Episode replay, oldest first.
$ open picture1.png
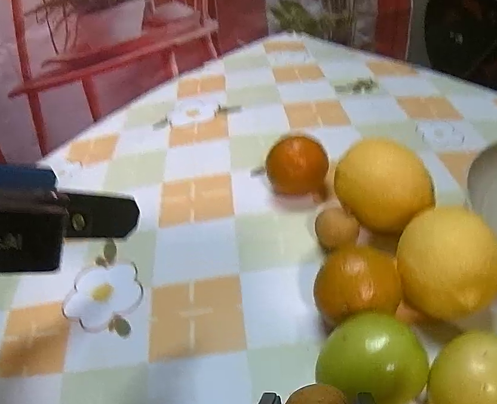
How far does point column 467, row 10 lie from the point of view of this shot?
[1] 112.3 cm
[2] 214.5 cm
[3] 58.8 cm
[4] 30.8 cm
[1]
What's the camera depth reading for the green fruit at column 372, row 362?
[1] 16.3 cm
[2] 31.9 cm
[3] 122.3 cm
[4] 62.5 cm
[1]
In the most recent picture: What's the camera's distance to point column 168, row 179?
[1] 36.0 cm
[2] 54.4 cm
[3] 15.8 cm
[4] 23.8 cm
[1]
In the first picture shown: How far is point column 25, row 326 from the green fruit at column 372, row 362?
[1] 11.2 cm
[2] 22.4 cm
[2]
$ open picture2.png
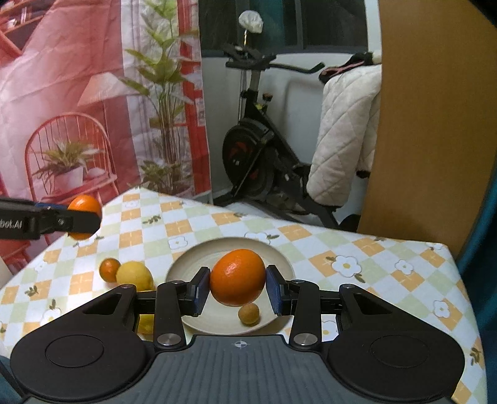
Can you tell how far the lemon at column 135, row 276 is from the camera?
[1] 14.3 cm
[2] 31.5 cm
[2]
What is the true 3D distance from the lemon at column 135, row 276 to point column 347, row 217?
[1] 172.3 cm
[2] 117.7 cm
[2]
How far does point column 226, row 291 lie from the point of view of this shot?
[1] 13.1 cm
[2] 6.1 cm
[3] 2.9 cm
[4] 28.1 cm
[1]
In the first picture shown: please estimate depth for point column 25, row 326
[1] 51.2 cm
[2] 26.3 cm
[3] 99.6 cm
[2]
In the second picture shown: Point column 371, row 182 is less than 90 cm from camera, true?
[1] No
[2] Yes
[2]
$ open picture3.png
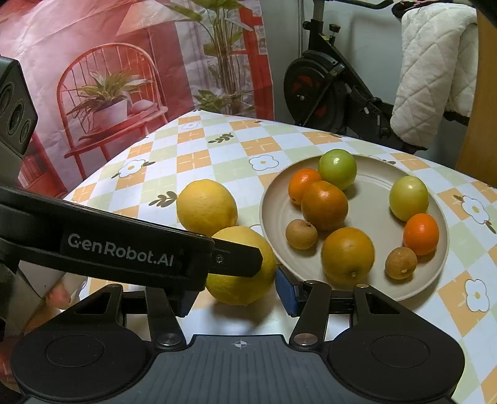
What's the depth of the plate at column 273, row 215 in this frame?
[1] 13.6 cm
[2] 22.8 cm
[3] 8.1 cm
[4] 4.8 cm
[2]
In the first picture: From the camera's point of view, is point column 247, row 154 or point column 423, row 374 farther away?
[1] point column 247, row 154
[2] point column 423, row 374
[1]
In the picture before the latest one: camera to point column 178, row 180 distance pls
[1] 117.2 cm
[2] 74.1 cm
[1]
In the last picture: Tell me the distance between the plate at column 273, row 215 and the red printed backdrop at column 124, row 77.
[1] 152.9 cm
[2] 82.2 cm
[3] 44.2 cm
[2]
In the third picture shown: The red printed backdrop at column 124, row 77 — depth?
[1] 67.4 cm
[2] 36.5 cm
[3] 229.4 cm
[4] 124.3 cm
[1]
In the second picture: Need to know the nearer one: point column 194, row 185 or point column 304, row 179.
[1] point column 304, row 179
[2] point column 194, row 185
[1]
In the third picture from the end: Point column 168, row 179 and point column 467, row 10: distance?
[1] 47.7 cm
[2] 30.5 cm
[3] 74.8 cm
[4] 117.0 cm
[4]
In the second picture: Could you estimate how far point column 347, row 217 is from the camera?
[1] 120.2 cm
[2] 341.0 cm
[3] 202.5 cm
[1]
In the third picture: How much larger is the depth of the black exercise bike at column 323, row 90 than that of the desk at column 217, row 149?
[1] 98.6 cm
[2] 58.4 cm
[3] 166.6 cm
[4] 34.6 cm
[2]
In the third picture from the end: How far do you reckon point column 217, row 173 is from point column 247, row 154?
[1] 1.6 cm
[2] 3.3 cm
[2]
